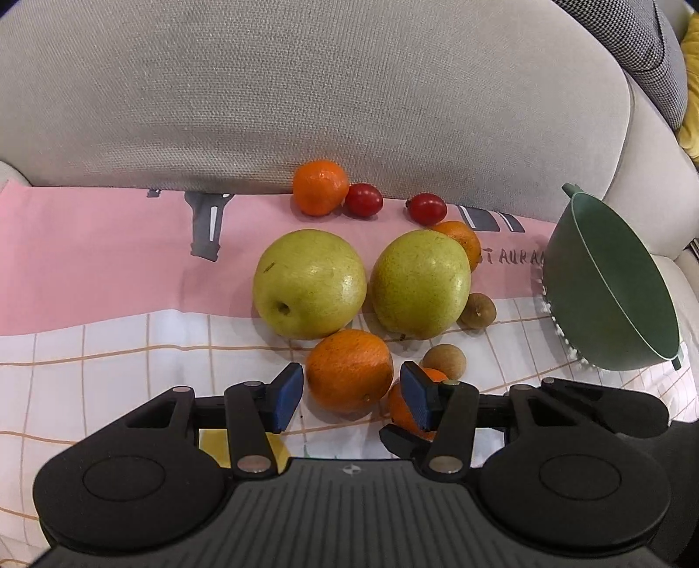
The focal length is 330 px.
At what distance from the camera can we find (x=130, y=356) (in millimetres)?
133

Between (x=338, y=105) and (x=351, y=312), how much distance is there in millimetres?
166

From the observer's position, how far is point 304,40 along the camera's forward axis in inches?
7.39

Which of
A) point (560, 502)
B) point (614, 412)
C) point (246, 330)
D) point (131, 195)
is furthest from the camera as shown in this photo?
point (131, 195)

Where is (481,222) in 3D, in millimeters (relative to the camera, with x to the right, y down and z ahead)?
(132, -68, 315)

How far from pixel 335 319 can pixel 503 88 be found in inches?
10.66

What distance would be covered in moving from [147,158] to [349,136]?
16.8cm

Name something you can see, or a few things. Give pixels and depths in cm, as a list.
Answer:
- printed cloth [109,271]: 16.2 cm

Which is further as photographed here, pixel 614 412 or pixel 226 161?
pixel 226 161

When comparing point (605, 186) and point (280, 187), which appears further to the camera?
point (605, 186)

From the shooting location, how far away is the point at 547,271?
0.881ft

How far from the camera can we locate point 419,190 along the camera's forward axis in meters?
0.30

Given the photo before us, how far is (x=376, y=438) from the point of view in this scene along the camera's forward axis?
0.17m

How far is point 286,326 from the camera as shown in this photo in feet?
0.55

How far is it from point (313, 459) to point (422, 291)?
0.14m

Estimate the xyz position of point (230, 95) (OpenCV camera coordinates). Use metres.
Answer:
(-0.091, -0.144, 0.200)

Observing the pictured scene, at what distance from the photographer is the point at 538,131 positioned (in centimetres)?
28.5

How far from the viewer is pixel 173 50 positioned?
0.16 meters
